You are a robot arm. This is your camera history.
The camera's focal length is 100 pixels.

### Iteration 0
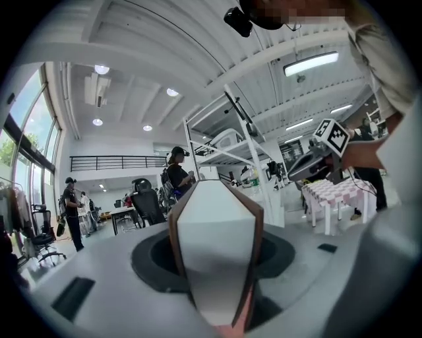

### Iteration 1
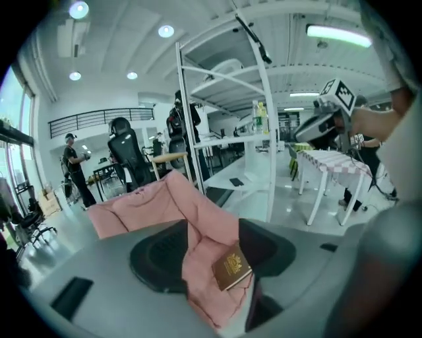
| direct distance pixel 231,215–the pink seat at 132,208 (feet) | 1.9 |
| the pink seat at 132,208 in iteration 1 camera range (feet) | 1.5 |
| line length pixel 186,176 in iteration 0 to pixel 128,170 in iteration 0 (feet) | 16.4 |
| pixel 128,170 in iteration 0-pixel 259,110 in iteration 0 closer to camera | pixel 259,110 in iteration 0 |
